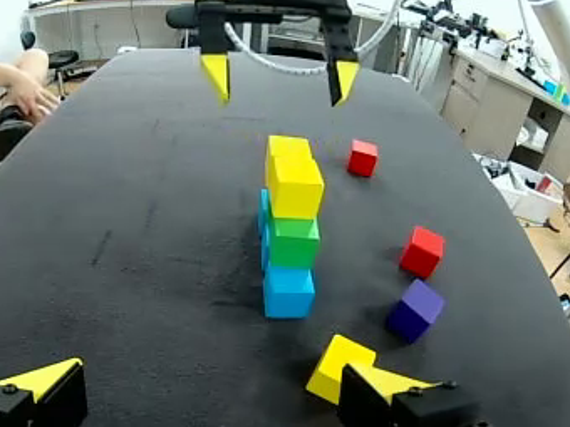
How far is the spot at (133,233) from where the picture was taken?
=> Around 28.4 centimetres
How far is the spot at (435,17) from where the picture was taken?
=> Around 196.2 centimetres
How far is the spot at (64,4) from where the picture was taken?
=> Around 191.3 centimetres
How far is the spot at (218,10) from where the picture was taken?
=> Around 26.3 centimetres
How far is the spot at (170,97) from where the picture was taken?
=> Around 51.1 centimetres
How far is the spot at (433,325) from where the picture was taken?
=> Around 26.8 centimetres
